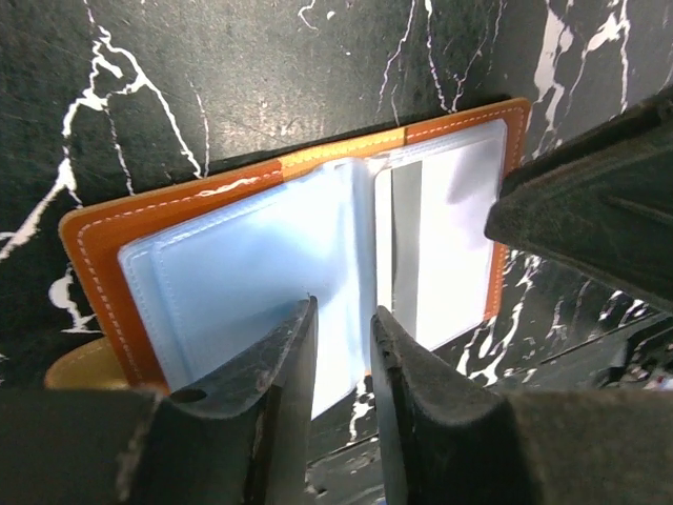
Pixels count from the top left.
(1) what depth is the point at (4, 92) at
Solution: 3.8in
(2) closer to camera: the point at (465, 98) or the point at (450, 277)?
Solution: the point at (465, 98)
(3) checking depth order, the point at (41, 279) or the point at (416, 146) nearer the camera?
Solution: the point at (41, 279)
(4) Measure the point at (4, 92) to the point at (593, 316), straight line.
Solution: 12.8in
